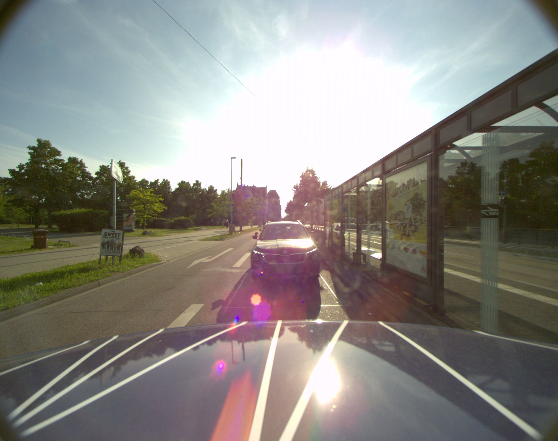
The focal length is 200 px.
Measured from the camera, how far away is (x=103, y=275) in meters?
5.85

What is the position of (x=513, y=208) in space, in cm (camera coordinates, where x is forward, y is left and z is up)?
(2182, -2605, 155)

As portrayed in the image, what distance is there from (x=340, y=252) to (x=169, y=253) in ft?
28.3

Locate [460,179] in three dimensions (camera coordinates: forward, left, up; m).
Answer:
(4.21, -3.88, 0.93)

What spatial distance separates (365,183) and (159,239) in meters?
16.4

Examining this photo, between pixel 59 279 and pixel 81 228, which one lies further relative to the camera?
pixel 81 228

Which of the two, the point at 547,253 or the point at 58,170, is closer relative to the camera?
the point at 547,253

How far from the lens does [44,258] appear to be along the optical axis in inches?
315

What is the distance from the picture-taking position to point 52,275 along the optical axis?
5669 mm

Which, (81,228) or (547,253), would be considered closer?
(547,253)

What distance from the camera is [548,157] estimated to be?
111 inches

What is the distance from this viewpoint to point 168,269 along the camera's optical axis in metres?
7.25

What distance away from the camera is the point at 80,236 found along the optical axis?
19.1 metres

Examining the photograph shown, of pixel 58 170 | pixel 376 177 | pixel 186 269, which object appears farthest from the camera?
pixel 58 170

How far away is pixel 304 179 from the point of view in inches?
668

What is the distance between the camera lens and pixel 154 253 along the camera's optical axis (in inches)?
388

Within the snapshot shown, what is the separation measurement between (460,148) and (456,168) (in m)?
2.26

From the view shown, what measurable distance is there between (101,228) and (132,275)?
24632 mm

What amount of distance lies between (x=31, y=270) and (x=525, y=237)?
22.4m

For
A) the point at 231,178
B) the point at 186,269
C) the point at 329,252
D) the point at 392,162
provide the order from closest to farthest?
the point at 392,162 < the point at 186,269 < the point at 329,252 < the point at 231,178

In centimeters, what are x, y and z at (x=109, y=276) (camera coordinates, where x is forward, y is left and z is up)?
(585, 509, -159)

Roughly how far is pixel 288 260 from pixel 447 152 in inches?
126

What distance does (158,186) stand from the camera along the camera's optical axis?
4763cm
